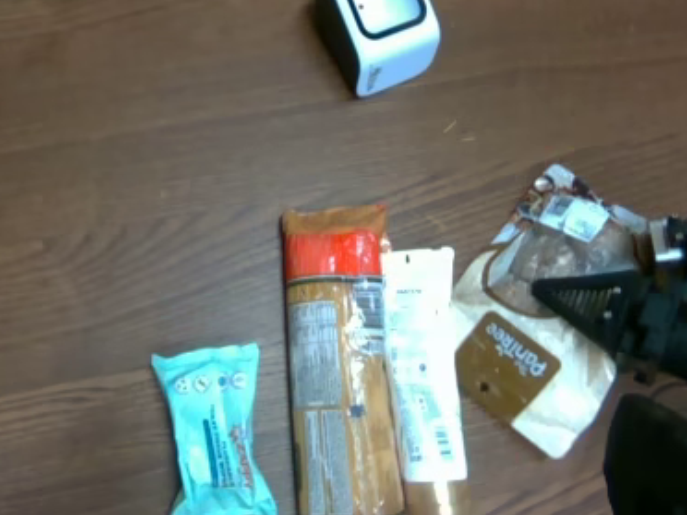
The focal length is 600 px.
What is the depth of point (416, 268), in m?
0.517
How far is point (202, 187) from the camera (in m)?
0.548
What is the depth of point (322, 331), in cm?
47.7
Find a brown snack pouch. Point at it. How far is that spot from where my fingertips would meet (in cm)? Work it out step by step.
Where the fingertips would meet: pixel (275, 425), depth: about 9.5 cm
Brown snack pouch: pixel (342, 407), depth: about 45.7 cm
Ahead = object depth - fingertip depth = 45.7 - 9.5 = 36.2 cm
Right of the fingertips: about 4.7 cm
Down from the fingertips: about 11.4 cm
Total distance = sqrt(ahead^2 + right^2 + down^2) = sqrt(36.2^2 + 4.7^2 + 11.4^2) = 38.2 cm
